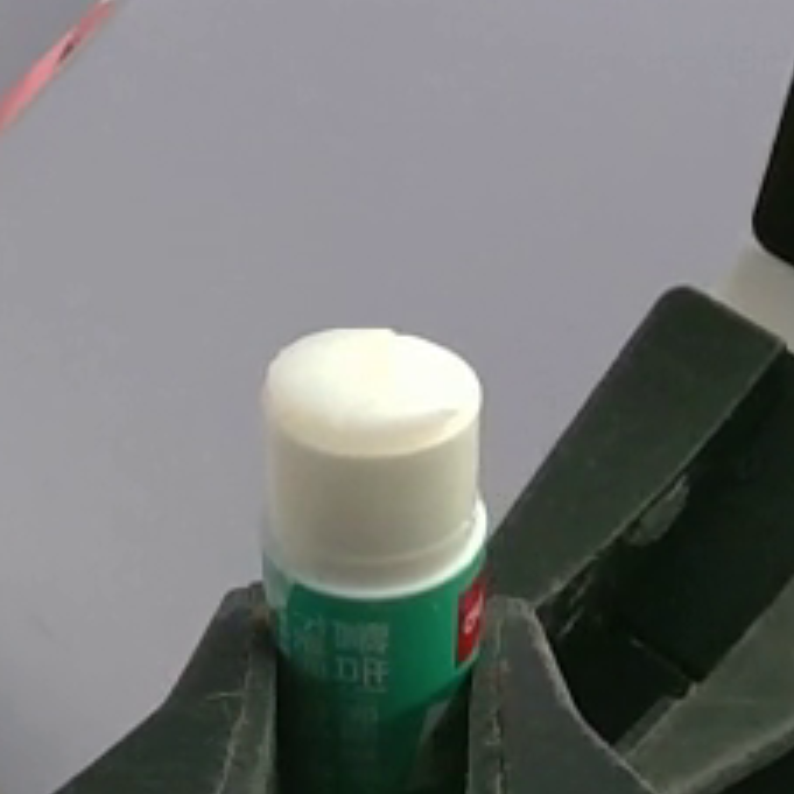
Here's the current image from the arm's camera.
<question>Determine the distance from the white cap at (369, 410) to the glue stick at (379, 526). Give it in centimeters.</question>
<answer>0.9 centimeters</answer>
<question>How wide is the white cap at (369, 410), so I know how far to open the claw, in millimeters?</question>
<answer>Approximately 17 millimeters.</answer>
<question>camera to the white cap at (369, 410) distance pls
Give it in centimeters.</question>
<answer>Somewhere near 10.5 centimeters.</answer>
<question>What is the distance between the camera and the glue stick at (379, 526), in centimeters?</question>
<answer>The camera is 10.8 centimeters from the glue stick at (379, 526).</answer>
